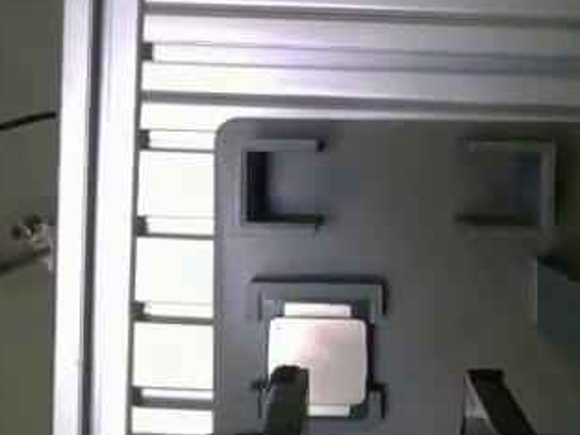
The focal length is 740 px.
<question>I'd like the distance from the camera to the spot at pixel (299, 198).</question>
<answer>12.8 in</answer>
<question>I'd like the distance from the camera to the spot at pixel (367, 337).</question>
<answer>12.5 in</answer>
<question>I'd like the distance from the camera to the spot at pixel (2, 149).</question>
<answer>46.4 in</answer>
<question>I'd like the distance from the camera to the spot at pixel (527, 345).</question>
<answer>12.8 in</answer>
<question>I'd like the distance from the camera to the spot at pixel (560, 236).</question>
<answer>12.6 in</answer>
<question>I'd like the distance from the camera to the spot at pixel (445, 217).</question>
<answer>12.7 in</answer>
